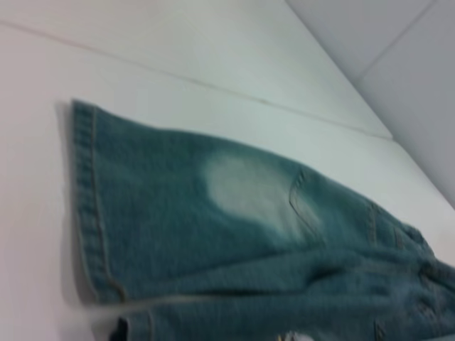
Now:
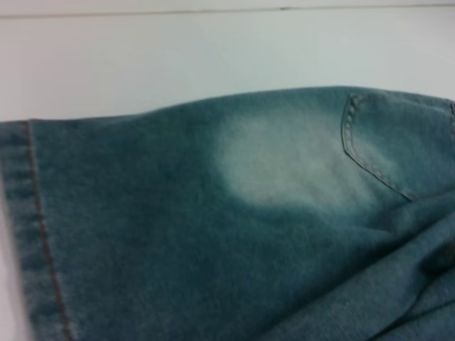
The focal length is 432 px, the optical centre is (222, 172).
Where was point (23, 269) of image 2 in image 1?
[78, 183]
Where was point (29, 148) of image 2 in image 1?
[92, 120]
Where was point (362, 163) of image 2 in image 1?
[300, 213]
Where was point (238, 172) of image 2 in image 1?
[217, 185]
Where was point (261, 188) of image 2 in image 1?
[230, 200]
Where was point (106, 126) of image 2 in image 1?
[140, 127]
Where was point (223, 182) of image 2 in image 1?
[206, 187]
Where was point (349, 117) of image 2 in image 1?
[298, 183]
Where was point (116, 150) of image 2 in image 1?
[143, 143]
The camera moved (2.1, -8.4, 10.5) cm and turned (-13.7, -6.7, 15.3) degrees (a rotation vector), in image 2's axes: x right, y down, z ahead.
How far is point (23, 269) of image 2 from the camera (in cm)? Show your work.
Match in image 1: (78, 183)
Lens distortion: small
Corrected for the turn = (78, 183) rotated by (13.7, 6.7, -15.3) degrees = (125, 111)
Parallax in y = 111 − 269 = -158 px
Pixels from centre = 111 − 172 = -61 px
Depth = (focal length × move down − pixels from centre × move ahead) ÷ parallax = (432 × (-8.4) − (-61) × 10.5) ÷ (-158) = (-3628.8 − (-640.5)) ÷ (-158) = -2988.3 ÷ (-158) = 18.9 cm
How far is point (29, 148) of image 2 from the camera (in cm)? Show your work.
Match in image 1: (92, 120)
Lens distortion: small
Corrected for the turn = (92, 120) rotated by (13.7, 6.7, -15.3) degrees = (117, 46)
Parallax in y = 46 − 148 = -102 px
Pixels from centre = 46 − 172 = -126 px
Depth = (focal length × move down − pixels from centre × move ahead) ÷ parallax = (432 × (-8.4) − (-126) × 10.5) ÷ (-102) = (-3628.8 − (-1323)) ÷ (-102) = -2305.8 ÷ (-102) = 22.6 cm
